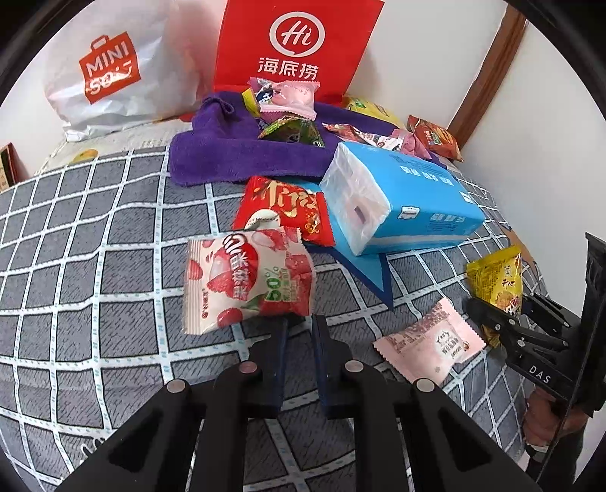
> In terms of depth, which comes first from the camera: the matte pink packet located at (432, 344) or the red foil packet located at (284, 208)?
The matte pink packet
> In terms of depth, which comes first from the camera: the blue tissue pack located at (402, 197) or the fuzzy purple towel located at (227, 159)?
The blue tissue pack
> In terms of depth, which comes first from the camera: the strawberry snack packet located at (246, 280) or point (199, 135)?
The strawberry snack packet located at (246, 280)
